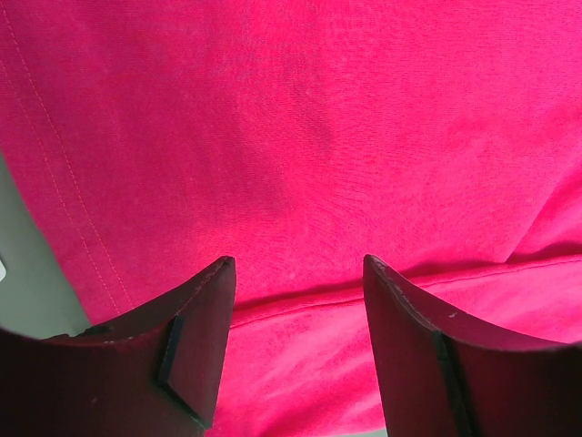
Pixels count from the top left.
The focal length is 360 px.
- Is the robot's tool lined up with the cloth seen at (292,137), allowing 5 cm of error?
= yes
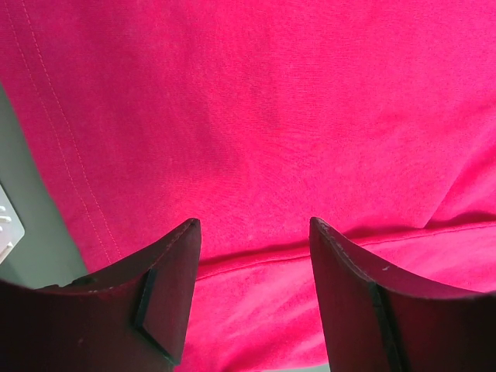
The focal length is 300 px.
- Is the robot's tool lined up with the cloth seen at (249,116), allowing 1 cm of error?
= no
